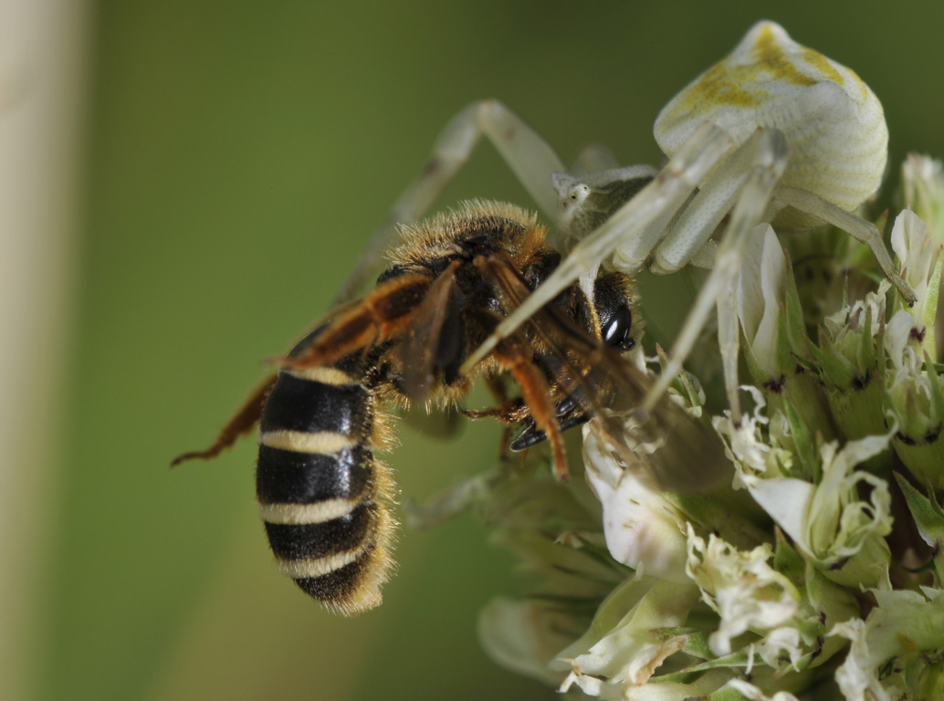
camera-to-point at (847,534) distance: 33 millimetres.
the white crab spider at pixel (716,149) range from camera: 36 millimetres.
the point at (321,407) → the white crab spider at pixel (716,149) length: 11 millimetres.
